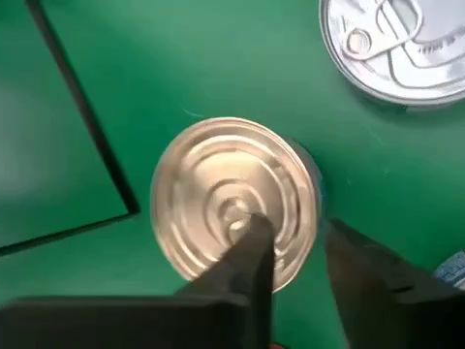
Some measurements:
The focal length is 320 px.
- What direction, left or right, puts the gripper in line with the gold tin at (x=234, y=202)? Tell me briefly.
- Should be left.
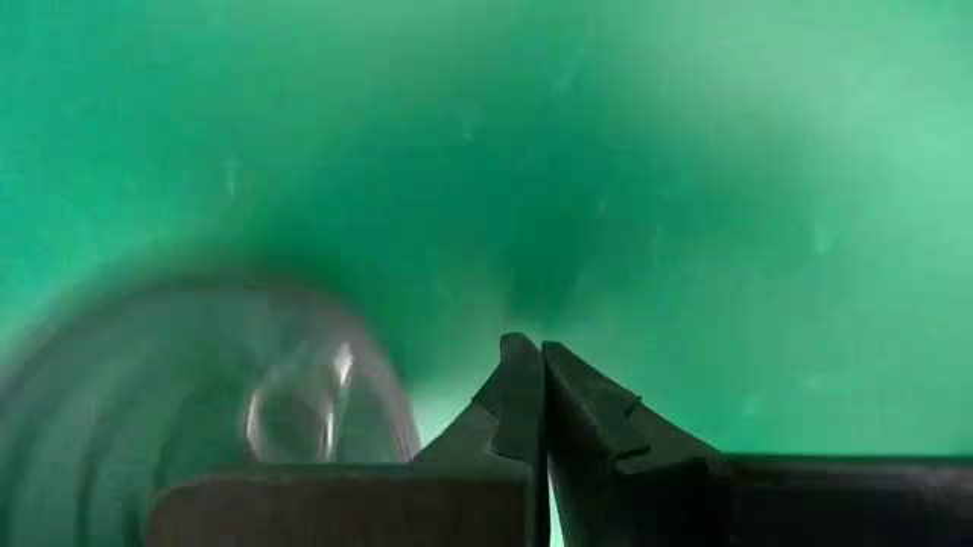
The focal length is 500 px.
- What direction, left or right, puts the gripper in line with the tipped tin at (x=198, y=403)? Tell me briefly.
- Should be left.
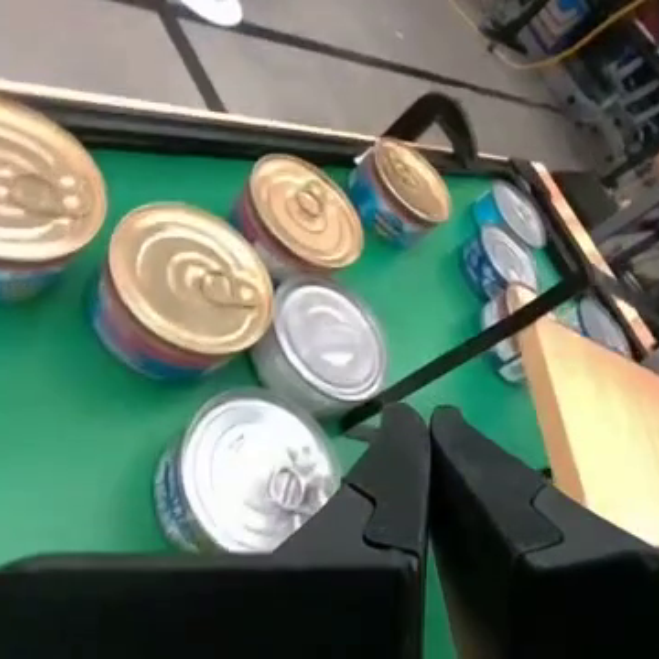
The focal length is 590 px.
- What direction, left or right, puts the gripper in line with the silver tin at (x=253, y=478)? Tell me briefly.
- Should be left.
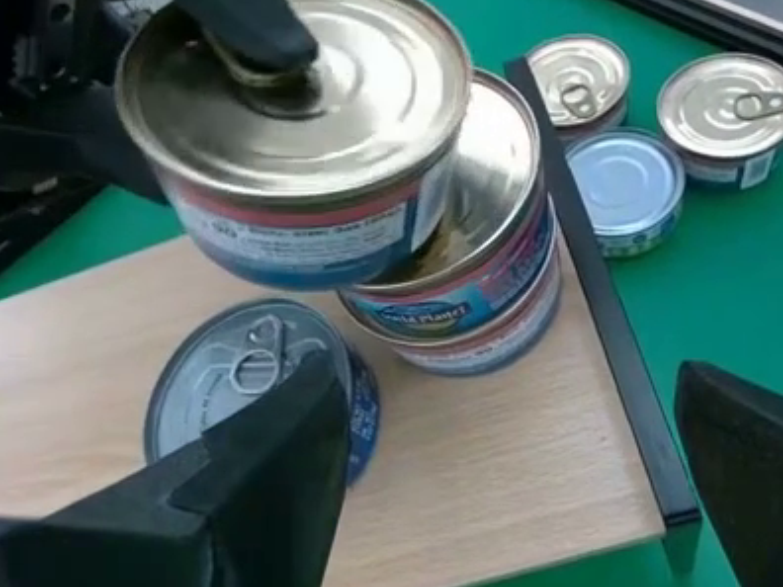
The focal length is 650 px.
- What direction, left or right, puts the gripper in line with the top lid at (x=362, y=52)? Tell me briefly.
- Should be left.
